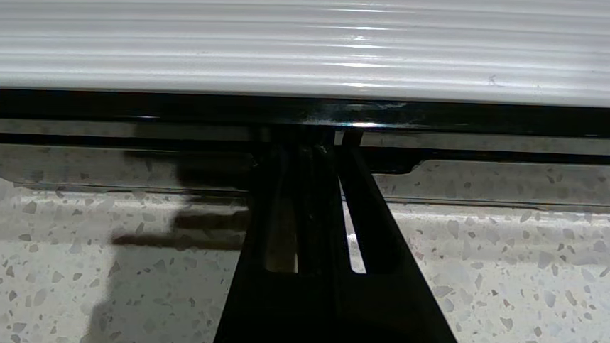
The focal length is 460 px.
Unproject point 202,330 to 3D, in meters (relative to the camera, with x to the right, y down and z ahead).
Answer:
(-0.034, 0.053, 0.155)

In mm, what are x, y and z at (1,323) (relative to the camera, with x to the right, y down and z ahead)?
(-103, 52, 152)

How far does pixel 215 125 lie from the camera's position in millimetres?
109

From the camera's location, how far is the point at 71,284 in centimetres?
15.8

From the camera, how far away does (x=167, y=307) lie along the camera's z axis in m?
0.157

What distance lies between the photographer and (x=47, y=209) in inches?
6.50

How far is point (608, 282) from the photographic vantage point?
0.166 m

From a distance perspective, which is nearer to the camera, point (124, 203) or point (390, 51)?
point (390, 51)

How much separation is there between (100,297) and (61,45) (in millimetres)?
87

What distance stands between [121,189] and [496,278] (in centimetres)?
13.4

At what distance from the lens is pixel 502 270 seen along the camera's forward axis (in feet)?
0.543

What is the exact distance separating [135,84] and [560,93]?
10.3 cm

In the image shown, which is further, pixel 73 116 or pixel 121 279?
pixel 121 279

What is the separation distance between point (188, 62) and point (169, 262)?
0.079m

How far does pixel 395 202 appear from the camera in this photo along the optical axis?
171mm

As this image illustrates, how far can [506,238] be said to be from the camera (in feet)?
0.555

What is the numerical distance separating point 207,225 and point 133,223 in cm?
2.7

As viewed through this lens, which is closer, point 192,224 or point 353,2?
point 353,2

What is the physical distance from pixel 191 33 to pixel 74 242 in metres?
0.093

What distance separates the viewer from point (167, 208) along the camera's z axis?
0.549ft

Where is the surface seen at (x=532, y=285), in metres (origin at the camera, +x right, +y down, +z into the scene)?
(0.077, 0.039, 0.164)
